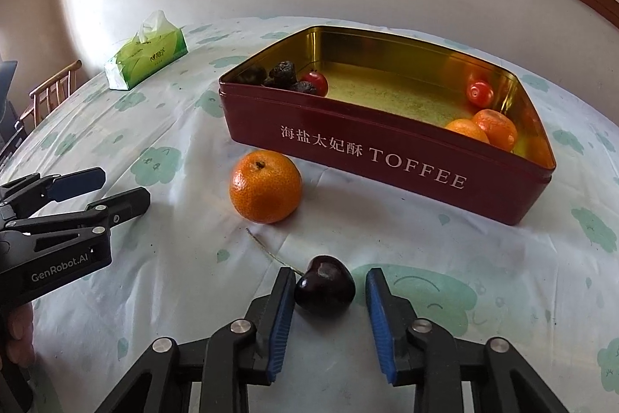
1. If the green tissue pack were put where the dark cherry at pixel column 325, row 292 is and the dark cherry at pixel column 325, row 292 where the green tissue pack is, would the dark cherry at pixel column 325, row 292 be moving toward the camera?
No.
2. Suppose another picture is butted against this photo's right edge. Is the green tissue pack nearer that shared border than the opposite edge?
No.
3. Suppose the dark cherry at pixel column 325, row 292 and the green tissue pack swapped spots. In the image, which side of the green tissue pack would the dark cherry at pixel column 325, row 292 then be on: left or right?
Left.
4. In a depth map coloured red for near and blue for far, would the dark cherry at pixel column 325, row 292 be redder than the green tissue pack?
Yes.
